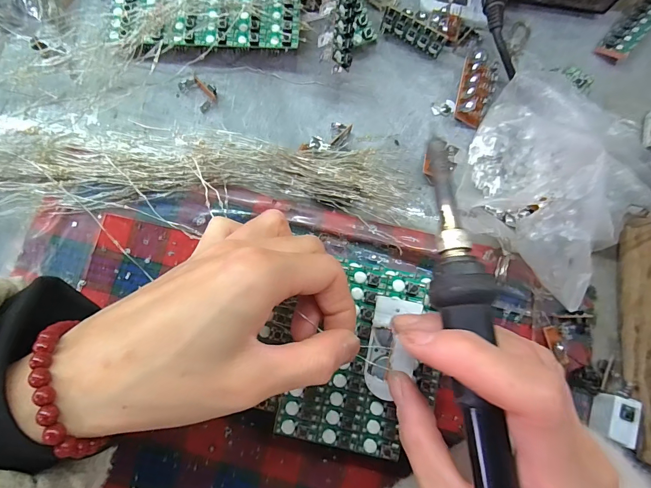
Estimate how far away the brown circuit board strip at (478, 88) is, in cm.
25.2
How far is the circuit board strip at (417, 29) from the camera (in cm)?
25.6
